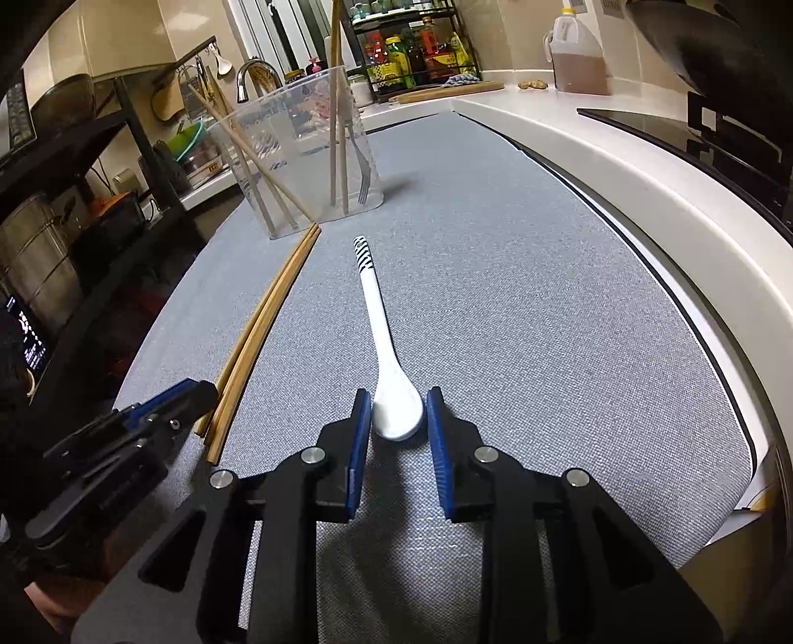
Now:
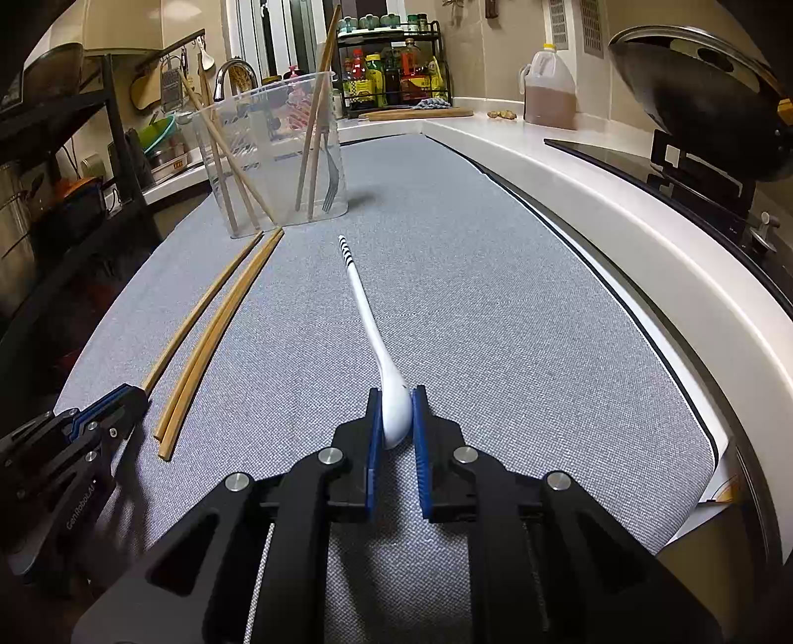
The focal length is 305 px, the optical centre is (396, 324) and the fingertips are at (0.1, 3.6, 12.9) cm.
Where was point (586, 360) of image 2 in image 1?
[627, 356]
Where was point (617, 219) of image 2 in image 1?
[656, 195]
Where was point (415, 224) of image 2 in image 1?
[453, 211]
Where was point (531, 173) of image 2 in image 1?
[565, 148]
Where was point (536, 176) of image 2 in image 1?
[570, 150]
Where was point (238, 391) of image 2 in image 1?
[280, 397]
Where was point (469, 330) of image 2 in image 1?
[506, 326]
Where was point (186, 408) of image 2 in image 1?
[232, 414]
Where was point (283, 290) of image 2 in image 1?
[322, 291]
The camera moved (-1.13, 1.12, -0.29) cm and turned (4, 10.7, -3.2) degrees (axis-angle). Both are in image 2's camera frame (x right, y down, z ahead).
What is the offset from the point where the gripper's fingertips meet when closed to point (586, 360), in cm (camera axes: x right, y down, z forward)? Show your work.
In image 1: (627, 356)
Lens distortion: too large to triangulate
Depth by eye ≈ 13.5 cm
Right of the camera ≈ 9.8 cm
Down from the camera ≈ 1.9 cm
Offset = (right, down, depth) - fingertips = (9.8, 1.9, 13.5) - (0.1, 3.6, 12.9) = (9.7, -1.7, 0.6) cm
Between the fingers? no
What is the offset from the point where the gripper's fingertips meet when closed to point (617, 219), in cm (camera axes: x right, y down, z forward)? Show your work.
In image 1: (656, 195)
Lens distortion: too large to triangulate
Depth by eye ≈ 15.4 cm
Right of the camera ≈ 14.7 cm
Down from the camera ≈ -7.0 cm
Offset = (right, down, depth) - fingertips = (14.7, -7.0, 15.4) - (0.1, 3.6, 12.9) = (14.6, -10.6, 2.5) cm
Between the fingers? no
